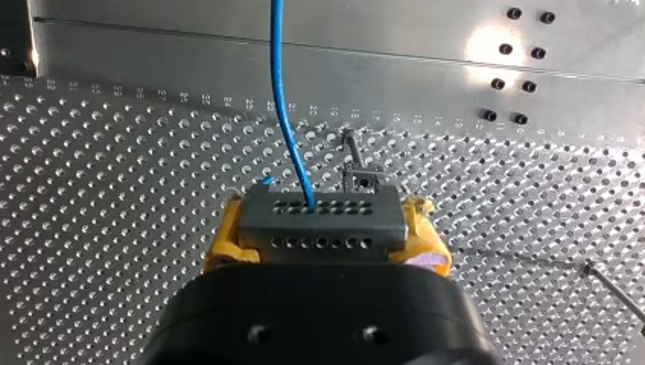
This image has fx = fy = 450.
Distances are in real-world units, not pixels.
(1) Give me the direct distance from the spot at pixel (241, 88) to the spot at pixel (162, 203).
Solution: 14.4 cm
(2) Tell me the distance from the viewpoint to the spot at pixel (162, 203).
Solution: 46.3 cm
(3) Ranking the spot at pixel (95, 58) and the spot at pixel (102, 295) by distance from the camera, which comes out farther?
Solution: The spot at pixel (102, 295)
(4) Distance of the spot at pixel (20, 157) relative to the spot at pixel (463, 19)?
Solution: 43.5 cm
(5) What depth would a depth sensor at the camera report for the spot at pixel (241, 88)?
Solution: 42.2 cm
